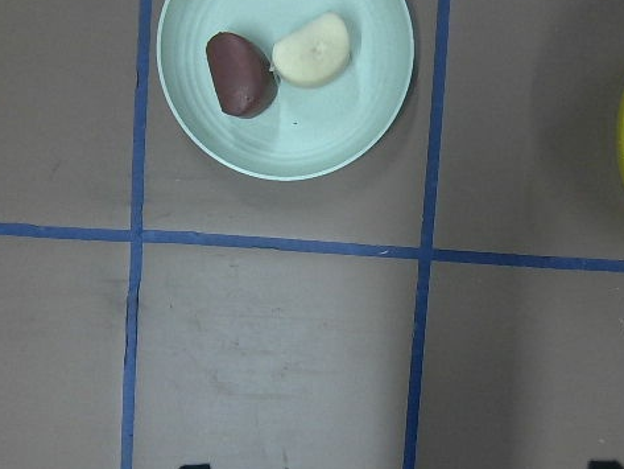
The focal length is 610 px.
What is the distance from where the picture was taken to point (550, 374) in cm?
49.5

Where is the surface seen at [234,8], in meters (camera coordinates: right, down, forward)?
(-0.062, -0.182, 0.502)

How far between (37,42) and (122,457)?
35.5 cm

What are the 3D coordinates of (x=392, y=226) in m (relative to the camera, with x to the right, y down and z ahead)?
(0.067, -0.007, 0.503)

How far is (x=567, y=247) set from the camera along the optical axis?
0.49 metres

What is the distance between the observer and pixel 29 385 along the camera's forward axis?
0.53m

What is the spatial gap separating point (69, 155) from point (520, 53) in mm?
380

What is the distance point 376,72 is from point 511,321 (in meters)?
0.23

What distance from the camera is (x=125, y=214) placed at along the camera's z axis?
0.52 m

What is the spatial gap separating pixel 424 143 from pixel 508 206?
8.7 centimetres

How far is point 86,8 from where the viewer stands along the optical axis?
516 millimetres

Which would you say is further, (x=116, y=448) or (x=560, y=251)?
(x=116, y=448)

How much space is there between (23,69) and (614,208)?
499 millimetres

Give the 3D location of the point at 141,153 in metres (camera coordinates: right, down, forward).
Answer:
(-0.140, -0.066, 0.518)

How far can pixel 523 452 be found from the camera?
50.0 centimetres

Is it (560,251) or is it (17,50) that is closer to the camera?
(560,251)

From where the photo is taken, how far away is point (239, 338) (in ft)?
1.70

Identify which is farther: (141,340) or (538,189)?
(141,340)

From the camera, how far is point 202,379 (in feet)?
1.71

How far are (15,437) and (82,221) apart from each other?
197mm

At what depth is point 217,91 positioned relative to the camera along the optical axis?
47.4 centimetres
